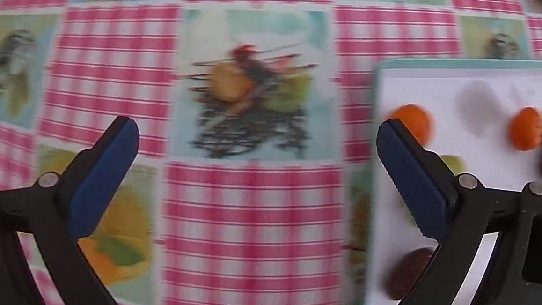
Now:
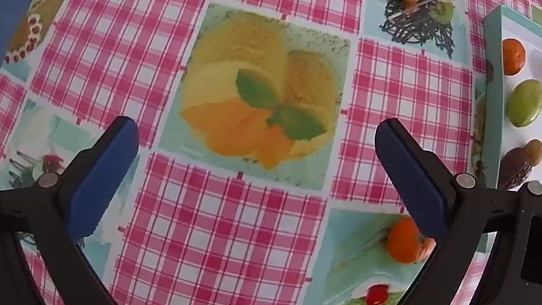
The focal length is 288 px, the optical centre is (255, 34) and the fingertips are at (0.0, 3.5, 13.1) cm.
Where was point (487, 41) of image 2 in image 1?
[374, 110]
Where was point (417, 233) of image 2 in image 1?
out of view
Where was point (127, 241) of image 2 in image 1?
out of view
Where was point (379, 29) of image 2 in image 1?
[190, 146]
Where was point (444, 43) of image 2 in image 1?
[291, 140]
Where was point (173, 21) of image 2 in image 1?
[19, 163]
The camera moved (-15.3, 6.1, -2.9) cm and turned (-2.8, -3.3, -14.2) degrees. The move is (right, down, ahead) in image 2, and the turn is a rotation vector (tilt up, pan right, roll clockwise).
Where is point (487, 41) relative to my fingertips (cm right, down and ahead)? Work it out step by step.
Same point in image 1: (374, 110)
Lens distortion: too large to triangulate
Depth ≈ 21.4 cm
Right of the camera ≈ 22.8 cm
Down from the camera ≈ 0.7 cm
From the fingertips = (right, down, depth) - fingertips = (22.8, 0.7, 21.4) - (0.0, 3.5, 13.1) = (22.8, -2.8, 8.3) cm
Would closing now pinch that exact spot? no
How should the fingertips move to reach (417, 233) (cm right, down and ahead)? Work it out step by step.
Same point in image 1: out of view, so can't triangulate
Depth ≈ 13.0 cm
Right of the camera ≈ 10.5 cm
Down from the camera ≈ 12.9 cm
From the fingertips = (right, down, depth) - fingertips = (10.5, 12.9, 13.0) - (0.0, 3.5, 13.1) = (10.5, 9.4, -0.1) cm
Would closing now pinch that exact spot? no
